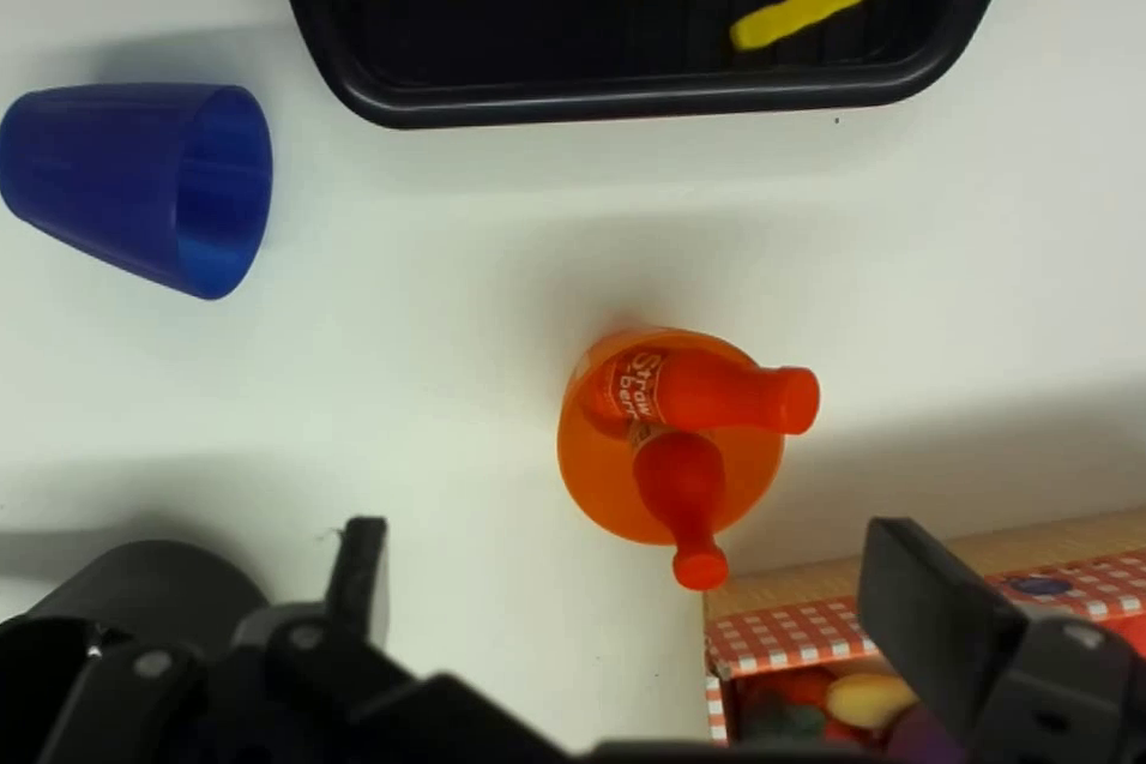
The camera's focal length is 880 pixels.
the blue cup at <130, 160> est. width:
6.4 cm
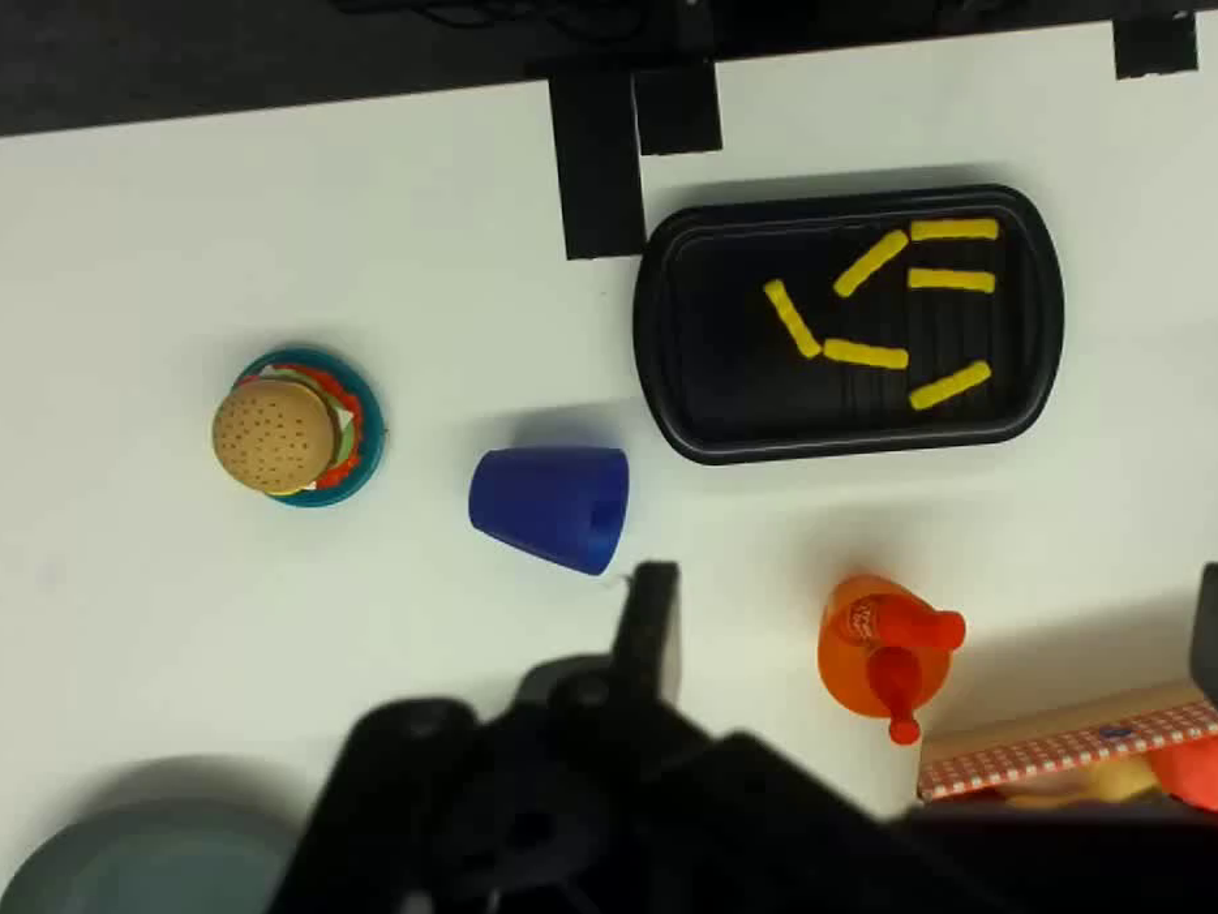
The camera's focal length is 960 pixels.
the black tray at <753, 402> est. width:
15.2 cm
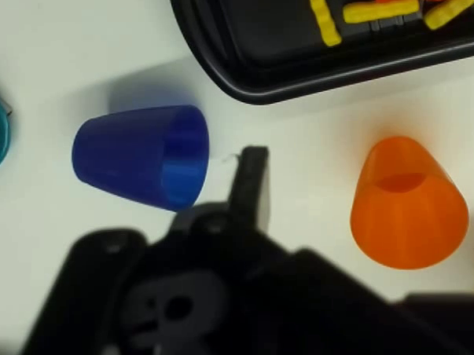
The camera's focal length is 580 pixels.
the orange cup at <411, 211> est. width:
7.8 cm
